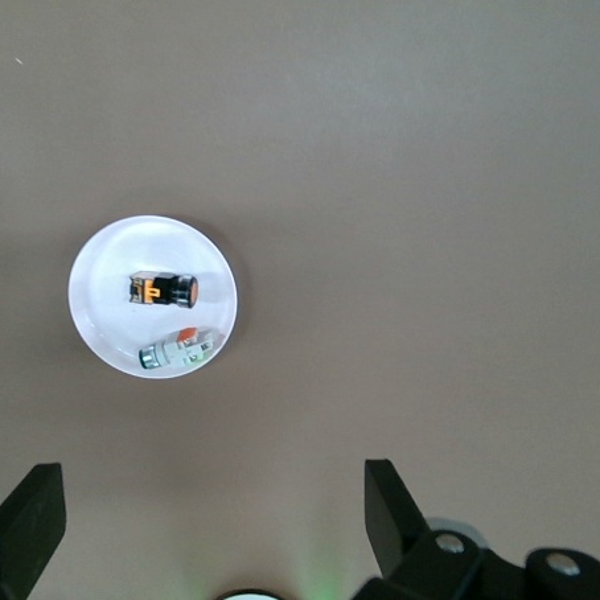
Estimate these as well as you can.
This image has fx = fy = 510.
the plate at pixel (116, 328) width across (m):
0.18
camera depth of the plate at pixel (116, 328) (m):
0.58
